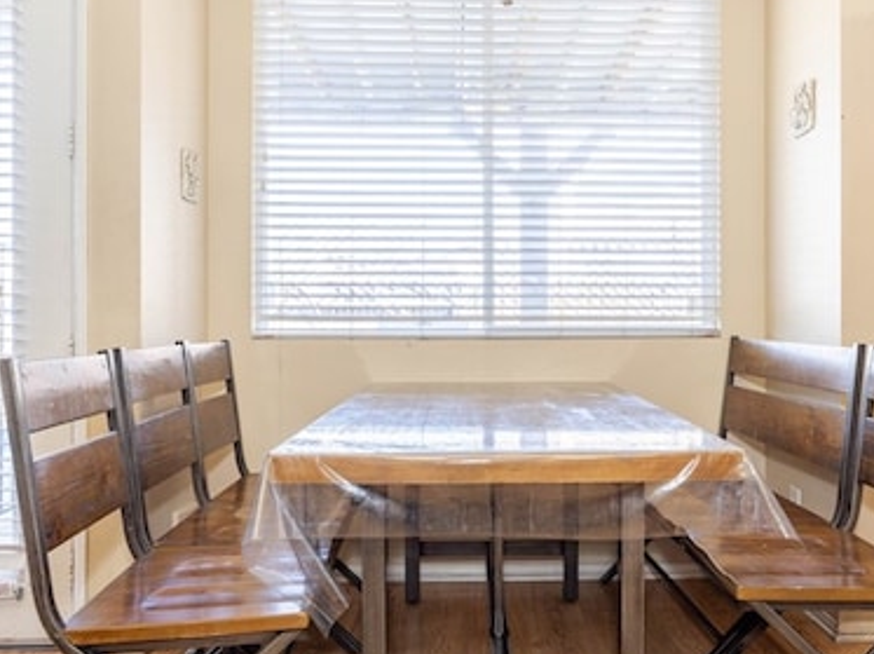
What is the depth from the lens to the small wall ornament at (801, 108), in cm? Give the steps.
Opposite edges: (802, 81), (802, 137)
Actual size across the line of sight ≈ 19.2 cm
Apparent size = 137 − 81 = 56 px
Focal length ≈ 740 px
Distance = focal length × actual size / apparent size = 740 × 19.2 / 56 = 253.7 cm
